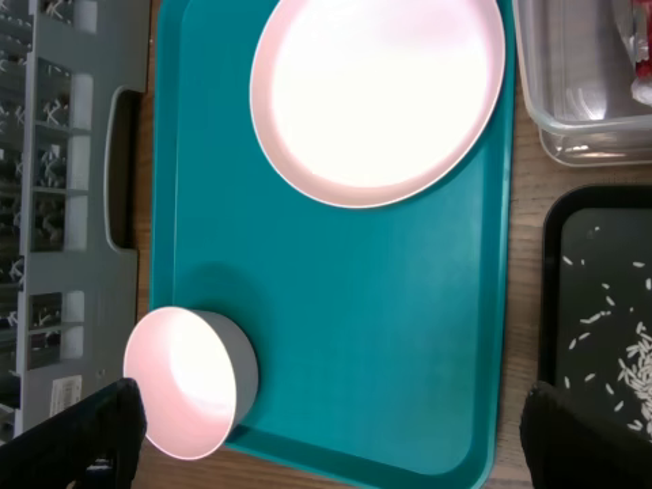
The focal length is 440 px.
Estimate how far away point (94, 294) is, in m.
0.399
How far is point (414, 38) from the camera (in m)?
0.304
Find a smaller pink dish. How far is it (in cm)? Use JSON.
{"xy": [190, 364], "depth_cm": 38.9}
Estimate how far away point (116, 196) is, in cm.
41.6
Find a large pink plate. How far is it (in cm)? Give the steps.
Pixel: (378, 69)
Endpoints: (250, 103), (495, 103)
Size in the image = 495 - 250 = 245 px
Actual size ≈ 18.1 cm
Distance = focal length × actual size / size in the image = 440 × 18.1 / 245 = 32.5 cm
